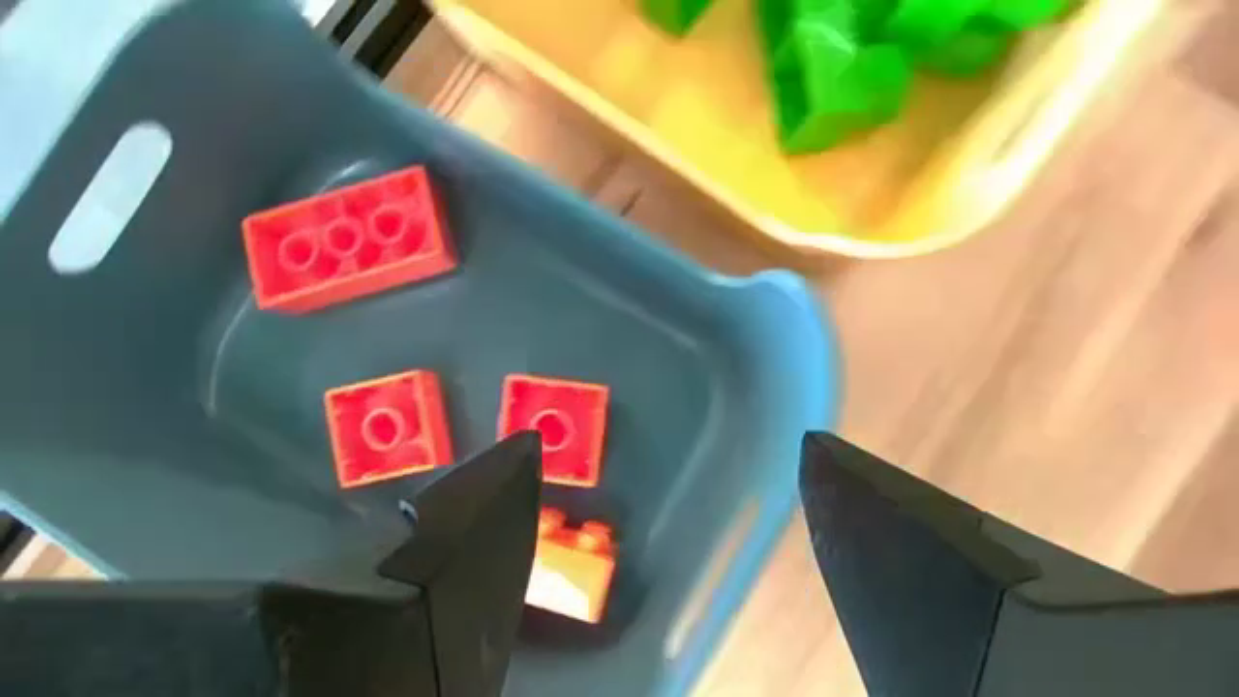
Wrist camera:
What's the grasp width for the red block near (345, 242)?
About 0.036 m, judging by the image.
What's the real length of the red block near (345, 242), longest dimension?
0.068 m, roughly.
